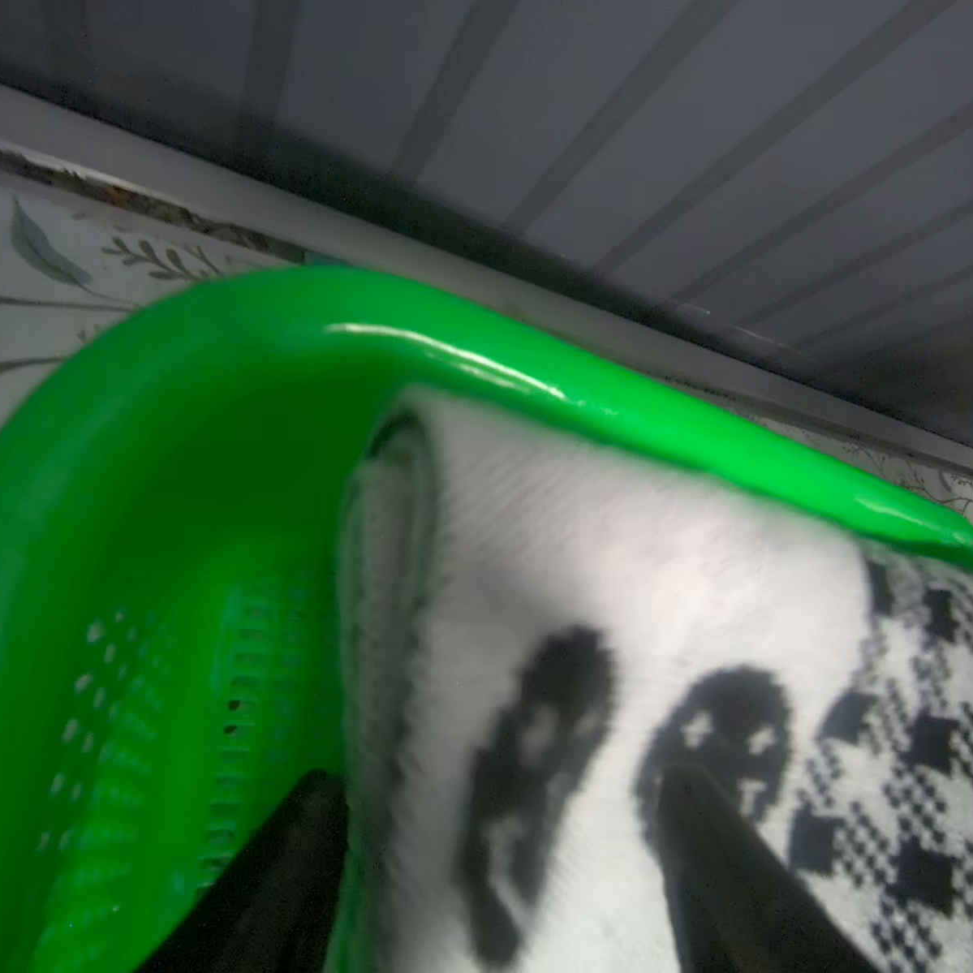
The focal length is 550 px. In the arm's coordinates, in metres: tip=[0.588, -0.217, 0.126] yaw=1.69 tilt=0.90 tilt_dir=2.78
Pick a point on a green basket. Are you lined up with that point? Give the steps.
Green basket: at (109, 714)
Where the gripper would land if lowered straight down: (473, 783)
Error right in the image ≈ -0.060 m
Error up in the image ≈ 0.011 m
Image right, in the arm's axes = (cos(yaw), sin(yaw)) = (cos(1.69), sin(1.69)) = (-0.119, 0.993)
Image up, in the arm's axes = (-sin(yaw), cos(yaw)) = (-0.993, -0.119)
Move = error right · image right + error up · image up = -0.060 · (-0.119, 0.993) + 0.011 · (-0.993, -0.119) = (-0.004, -0.061) m
New position = tip + move = (0.588, -0.217) + (-0.004, -0.061) = (0.584, -0.278) m
Length of the move = √((-0.004)² + (-0.061)²) = 0.061 m
Lined up (within 0.02 m)? 0.061 ≥ 0.02, so no
